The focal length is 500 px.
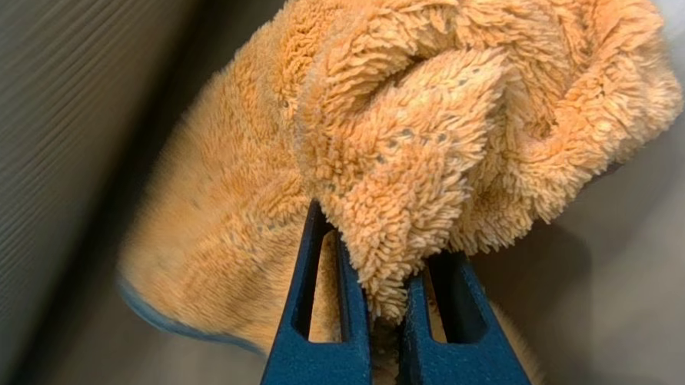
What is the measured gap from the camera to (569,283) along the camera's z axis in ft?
0.478

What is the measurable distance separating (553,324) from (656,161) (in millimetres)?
54

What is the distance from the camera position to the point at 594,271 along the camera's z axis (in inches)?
5.60

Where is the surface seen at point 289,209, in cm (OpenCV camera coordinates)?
(-1.4, 0.5, 13.1)

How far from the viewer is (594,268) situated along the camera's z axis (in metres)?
0.142

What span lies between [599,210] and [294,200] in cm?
8.6

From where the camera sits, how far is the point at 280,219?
0.132 m

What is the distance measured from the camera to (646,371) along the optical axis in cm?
13.4

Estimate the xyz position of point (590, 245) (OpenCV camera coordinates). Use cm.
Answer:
(7.1, 1.5, 14.3)

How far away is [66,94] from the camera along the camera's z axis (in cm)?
16.2

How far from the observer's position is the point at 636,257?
0.447 ft

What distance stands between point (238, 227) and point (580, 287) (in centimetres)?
10.0

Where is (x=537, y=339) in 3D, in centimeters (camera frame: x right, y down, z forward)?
(5.9, 4.5, 15.0)

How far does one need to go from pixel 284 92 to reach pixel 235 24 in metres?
0.096

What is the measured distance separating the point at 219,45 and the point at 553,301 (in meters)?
0.159

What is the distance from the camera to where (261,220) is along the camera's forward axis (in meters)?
0.136

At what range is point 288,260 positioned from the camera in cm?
13.4
